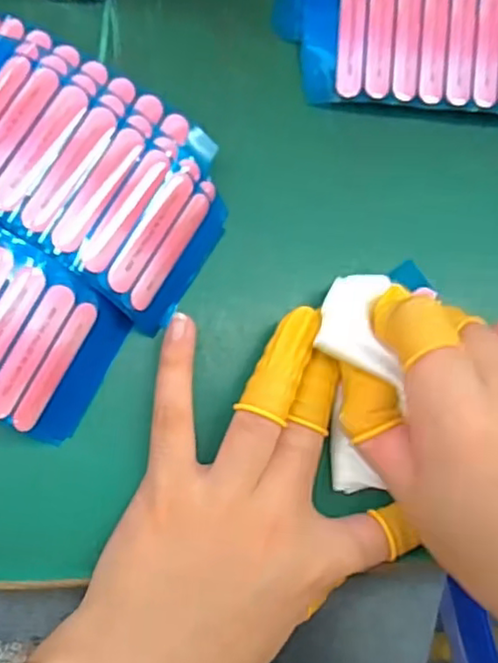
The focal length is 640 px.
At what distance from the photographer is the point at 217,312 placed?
0.862 ft

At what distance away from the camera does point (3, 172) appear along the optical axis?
219 millimetres

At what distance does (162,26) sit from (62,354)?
0.149 metres

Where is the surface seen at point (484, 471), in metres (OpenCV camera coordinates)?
(0.073, 0.044, 0.199)

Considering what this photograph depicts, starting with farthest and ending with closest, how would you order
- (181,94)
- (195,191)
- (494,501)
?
(181,94)
(195,191)
(494,501)

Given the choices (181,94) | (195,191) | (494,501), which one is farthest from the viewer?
(181,94)

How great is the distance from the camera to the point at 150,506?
22.7 centimetres

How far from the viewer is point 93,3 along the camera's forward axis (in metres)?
0.275

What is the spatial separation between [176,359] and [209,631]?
97 mm

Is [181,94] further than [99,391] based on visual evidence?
Yes

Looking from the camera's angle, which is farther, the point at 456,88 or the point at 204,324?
the point at 456,88

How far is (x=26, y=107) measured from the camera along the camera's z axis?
225 mm

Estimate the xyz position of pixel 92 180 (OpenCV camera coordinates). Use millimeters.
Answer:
(-55, -52, 228)

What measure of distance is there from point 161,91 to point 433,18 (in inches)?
4.61

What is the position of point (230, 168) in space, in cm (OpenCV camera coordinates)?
(-0.8, -6.7, 27.4)

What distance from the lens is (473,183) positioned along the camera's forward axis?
0.297m

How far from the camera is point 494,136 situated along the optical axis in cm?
29.8

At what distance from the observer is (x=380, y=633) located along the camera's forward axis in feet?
1.519

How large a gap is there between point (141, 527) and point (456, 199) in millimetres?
196

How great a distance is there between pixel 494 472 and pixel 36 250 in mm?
167

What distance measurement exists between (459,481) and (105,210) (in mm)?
151

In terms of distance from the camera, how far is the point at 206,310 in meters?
0.262

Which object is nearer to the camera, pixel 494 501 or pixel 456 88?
pixel 494 501
